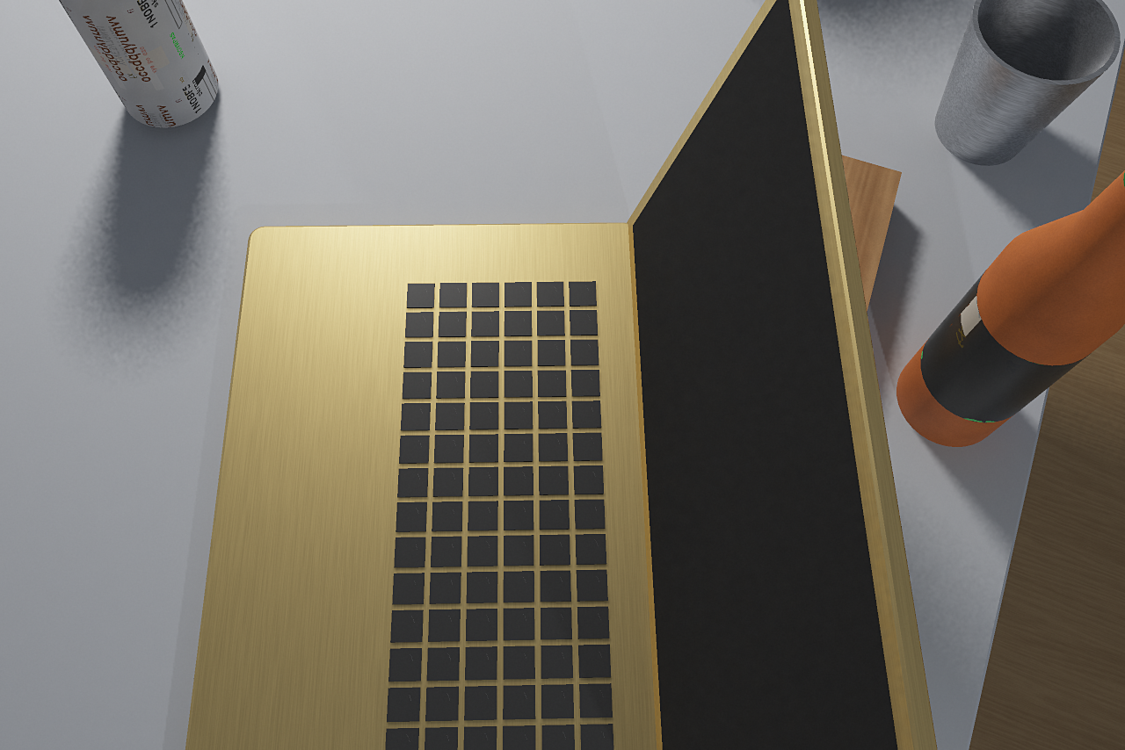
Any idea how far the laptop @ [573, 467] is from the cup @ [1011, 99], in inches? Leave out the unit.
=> 12.9
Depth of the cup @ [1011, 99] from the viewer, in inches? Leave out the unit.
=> 22.0
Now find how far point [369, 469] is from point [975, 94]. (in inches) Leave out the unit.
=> 16.3
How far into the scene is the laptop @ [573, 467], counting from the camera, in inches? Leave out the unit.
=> 20.9
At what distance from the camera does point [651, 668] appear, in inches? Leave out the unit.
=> 19.3
